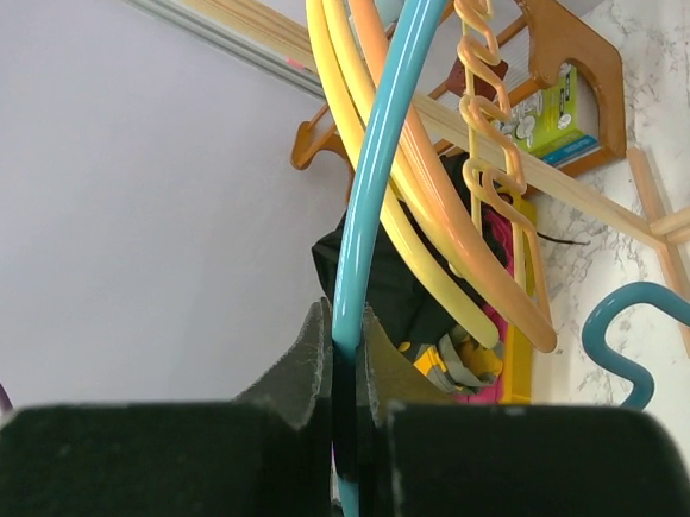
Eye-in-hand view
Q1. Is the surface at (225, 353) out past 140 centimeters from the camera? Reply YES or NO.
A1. NO

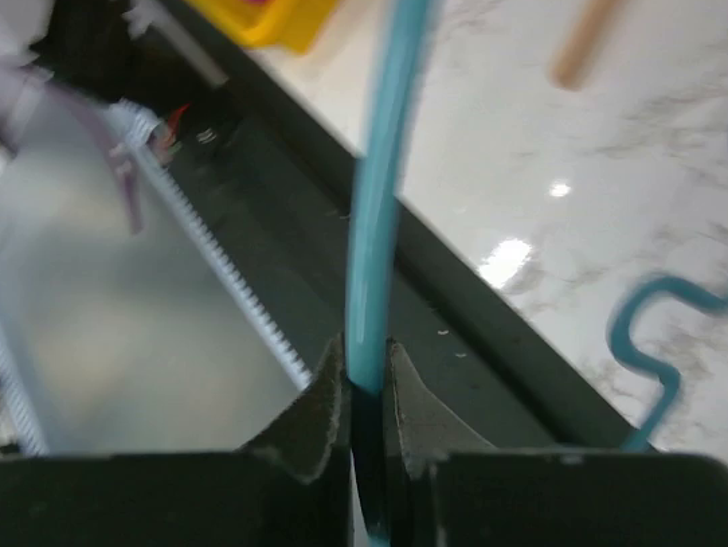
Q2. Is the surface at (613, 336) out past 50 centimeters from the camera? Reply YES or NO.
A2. NO

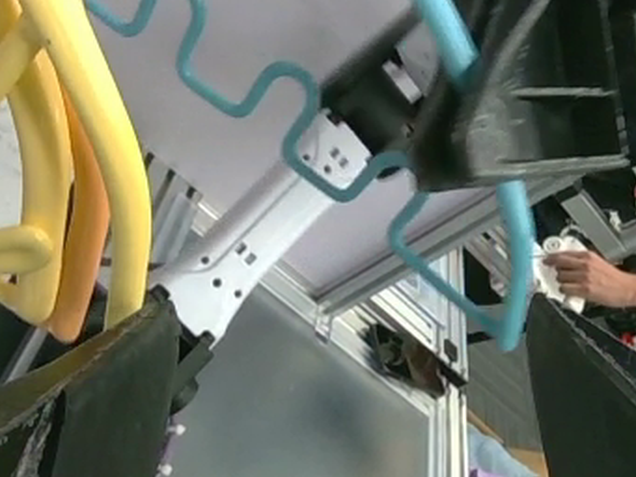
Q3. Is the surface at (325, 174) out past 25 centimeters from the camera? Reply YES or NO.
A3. YES

